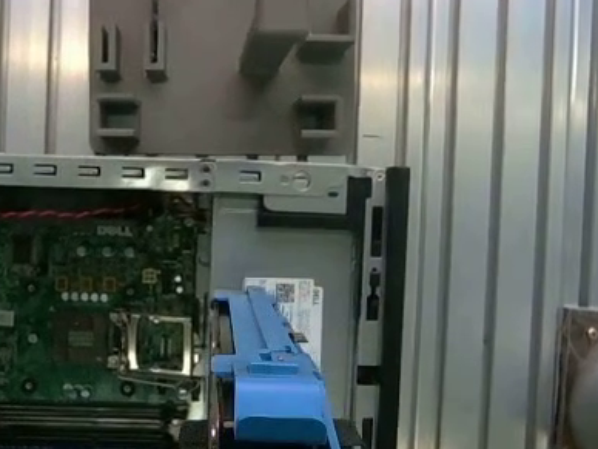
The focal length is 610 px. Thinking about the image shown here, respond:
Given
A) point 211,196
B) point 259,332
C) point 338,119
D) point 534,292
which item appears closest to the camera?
point 259,332

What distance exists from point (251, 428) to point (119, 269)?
1.167 ft

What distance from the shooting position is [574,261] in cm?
53.0

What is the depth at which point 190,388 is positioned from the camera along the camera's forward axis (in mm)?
465

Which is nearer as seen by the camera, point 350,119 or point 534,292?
point 350,119

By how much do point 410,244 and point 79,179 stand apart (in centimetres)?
29.3

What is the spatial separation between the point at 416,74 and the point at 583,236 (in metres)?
0.19

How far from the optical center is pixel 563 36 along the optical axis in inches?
20.53

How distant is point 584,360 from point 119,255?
1.244ft

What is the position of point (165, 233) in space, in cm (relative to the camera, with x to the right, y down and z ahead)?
(-10.2, 0.7, 45.9)

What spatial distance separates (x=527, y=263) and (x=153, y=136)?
32.0cm

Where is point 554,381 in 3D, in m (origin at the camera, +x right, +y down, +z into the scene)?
(0.208, 0.129, 0.531)

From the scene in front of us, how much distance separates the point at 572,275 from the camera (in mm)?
530

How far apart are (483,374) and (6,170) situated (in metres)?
0.40

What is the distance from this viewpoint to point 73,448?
441 mm

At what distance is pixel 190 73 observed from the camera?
467 millimetres

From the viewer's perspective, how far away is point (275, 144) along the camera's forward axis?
0.48 m

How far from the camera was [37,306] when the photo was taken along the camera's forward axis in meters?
0.45

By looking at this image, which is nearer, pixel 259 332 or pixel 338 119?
pixel 259 332

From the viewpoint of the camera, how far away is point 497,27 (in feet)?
1.68

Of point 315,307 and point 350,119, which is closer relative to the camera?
point 315,307

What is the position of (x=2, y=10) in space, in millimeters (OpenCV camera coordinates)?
(-233, -169, 452)

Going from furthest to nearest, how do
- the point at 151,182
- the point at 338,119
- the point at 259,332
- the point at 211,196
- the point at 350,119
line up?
the point at 350,119, the point at 338,119, the point at 211,196, the point at 151,182, the point at 259,332
